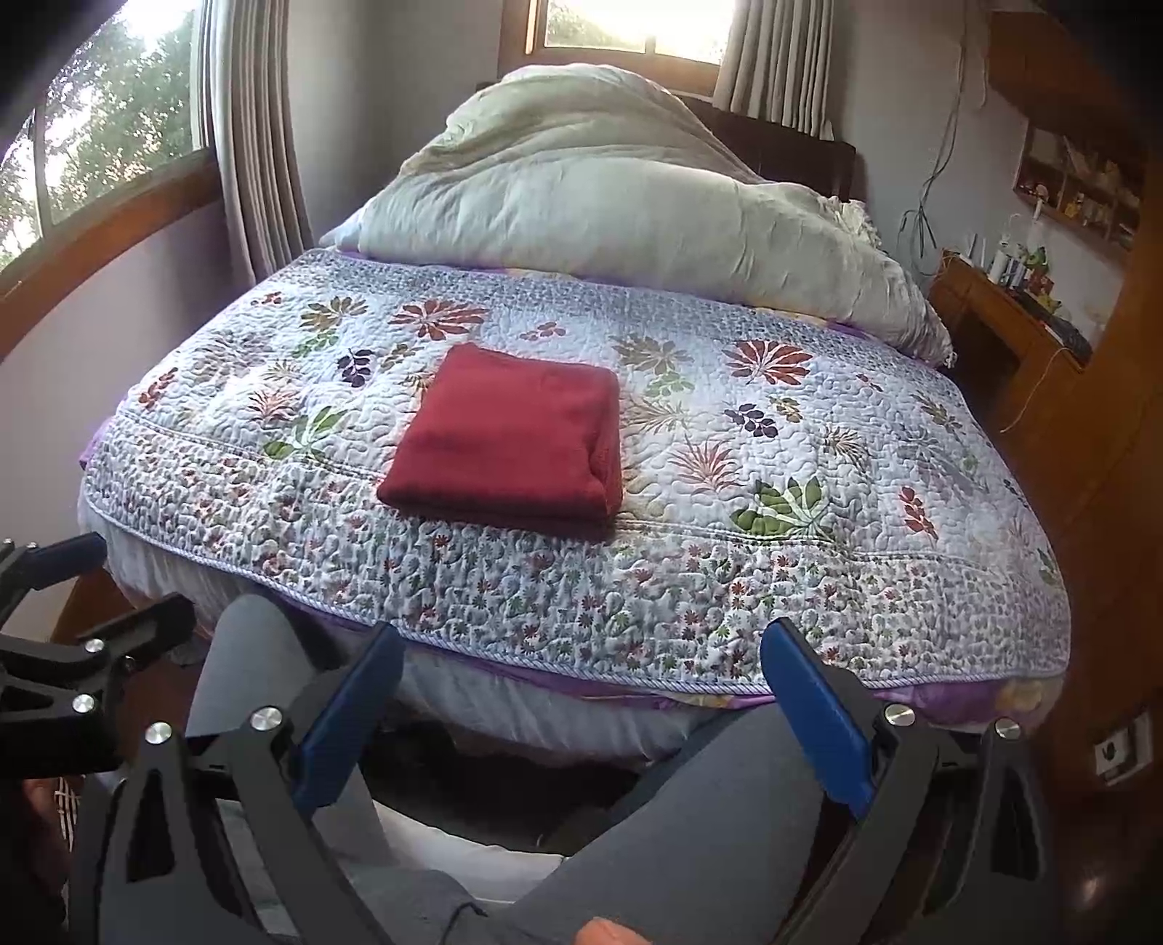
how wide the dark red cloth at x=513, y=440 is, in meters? 0.237 meters
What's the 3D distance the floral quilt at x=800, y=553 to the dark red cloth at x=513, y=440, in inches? 13.0 inches
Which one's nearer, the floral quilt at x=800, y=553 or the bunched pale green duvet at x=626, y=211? The floral quilt
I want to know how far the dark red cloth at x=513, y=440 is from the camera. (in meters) 0.459 meters
